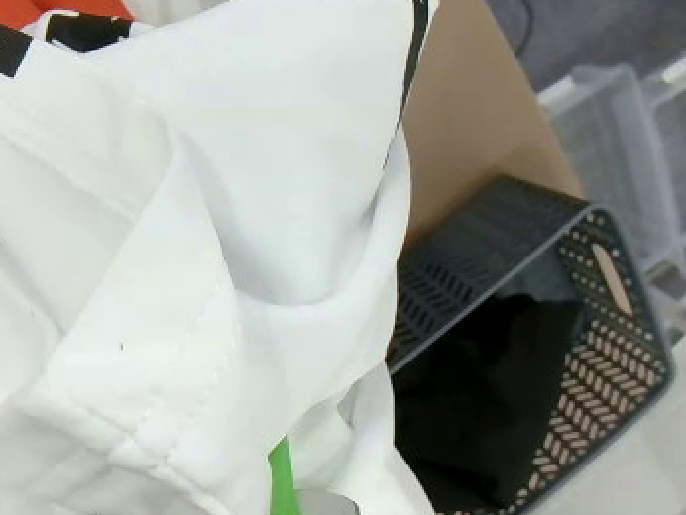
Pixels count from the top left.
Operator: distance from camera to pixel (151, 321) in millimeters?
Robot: That's 92 mm.
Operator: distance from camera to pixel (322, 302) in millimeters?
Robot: That's 115 mm.
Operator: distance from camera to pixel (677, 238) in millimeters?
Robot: That's 1742 mm.
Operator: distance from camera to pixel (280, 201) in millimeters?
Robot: That's 107 mm.
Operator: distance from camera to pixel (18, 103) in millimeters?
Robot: That's 112 mm.
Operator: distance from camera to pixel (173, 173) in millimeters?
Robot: That's 96 mm.
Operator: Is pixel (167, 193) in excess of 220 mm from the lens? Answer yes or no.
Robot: no
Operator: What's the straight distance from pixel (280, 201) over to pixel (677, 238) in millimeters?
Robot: Just about 1856 mm.
